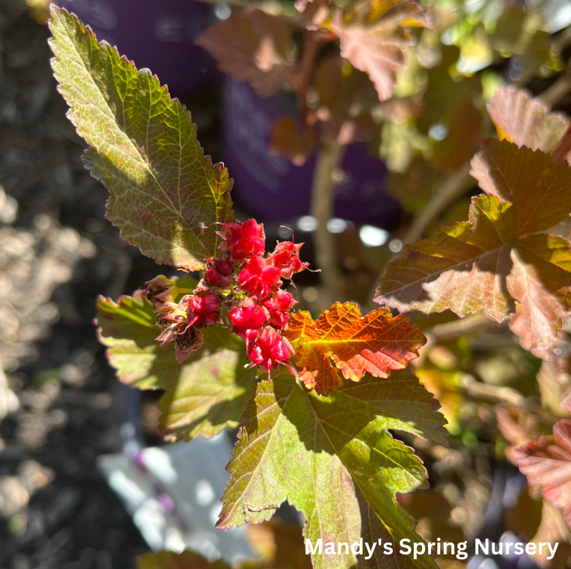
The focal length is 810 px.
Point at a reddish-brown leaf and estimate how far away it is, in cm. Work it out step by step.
Pixel: (351, 344)
Endpoints: (294, 348), (425, 339)
Size in pixels = √((425 - 294)² + (348 - 339)²) = 131 px
Actual size ≈ 2.9 cm
Depth = focal length × actual size / size in pixels = 810 × 2.9 / 131 = 17.9 cm
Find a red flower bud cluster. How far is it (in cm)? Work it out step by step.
Pixel: (235, 295)
Endpoints: (157, 337), (306, 263)
Size in pixels = √((306 - 157)² + (337 - 263)²) = 166 px
Actual size ≈ 3.5 cm
Depth = focal length × actual size / size in pixels = 810 × 3.5 / 166 = 17.1 cm
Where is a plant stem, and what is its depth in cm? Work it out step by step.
Pixel: (324, 215)
Endpoints: (324, 140), (333, 299)
Size in pixels = √((333 - 324)² + (299 - 140)²) = 159 px
Actual size ≈ 6.0 cm
Depth = focal length × actual size / size in pixels = 810 × 6.0 / 159 = 30.6 cm
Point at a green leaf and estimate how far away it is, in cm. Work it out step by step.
Pixel: (141, 149)
Endpoints: (53, 7), (206, 256)
Size in pixels = √((206 - 53)² + (256 - 7)²) = 292 px
Actual size ≈ 6.3 cm
Depth = focal length × actual size / size in pixels = 810 × 6.3 / 292 = 17.5 cm
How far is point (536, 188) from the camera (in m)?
0.187
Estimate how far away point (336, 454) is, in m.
0.183
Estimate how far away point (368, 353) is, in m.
0.178
